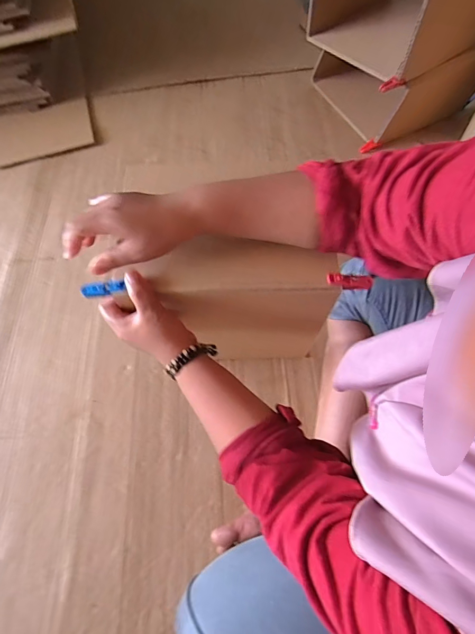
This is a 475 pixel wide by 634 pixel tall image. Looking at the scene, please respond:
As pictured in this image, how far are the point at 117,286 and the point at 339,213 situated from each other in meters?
0.252

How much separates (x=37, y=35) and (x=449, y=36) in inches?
34.37

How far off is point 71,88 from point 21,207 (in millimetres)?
402

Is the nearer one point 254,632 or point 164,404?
point 254,632

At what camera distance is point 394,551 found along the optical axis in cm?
22.8

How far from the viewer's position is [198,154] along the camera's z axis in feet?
3.077

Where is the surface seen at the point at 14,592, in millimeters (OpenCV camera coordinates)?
(-311, 383, 533)

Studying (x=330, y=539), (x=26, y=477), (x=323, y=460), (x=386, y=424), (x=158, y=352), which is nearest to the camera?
(x=330, y=539)

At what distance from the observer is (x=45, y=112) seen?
101.4cm

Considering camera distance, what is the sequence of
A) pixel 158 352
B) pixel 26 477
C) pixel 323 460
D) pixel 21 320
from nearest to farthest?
pixel 323 460
pixel 158 352
pixel 26 477
pixel 21 320

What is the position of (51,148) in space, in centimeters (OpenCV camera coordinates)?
(-45.8, -41.4, 94.4)

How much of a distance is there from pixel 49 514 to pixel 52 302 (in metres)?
0.384

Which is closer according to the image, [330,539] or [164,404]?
[330,539]

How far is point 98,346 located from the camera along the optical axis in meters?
0.712

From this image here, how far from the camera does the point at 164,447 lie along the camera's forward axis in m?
0.625

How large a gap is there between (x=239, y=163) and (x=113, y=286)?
61.7 centimetres

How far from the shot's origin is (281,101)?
1.022 meters

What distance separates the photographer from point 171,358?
432mm

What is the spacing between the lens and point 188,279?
439 mm

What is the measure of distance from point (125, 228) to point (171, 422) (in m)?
0.370

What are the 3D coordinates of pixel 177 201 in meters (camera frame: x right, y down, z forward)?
(-0.061, -0.118, 0.391)

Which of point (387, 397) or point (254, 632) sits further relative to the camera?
point (254, 632)

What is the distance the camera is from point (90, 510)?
0.587 metres
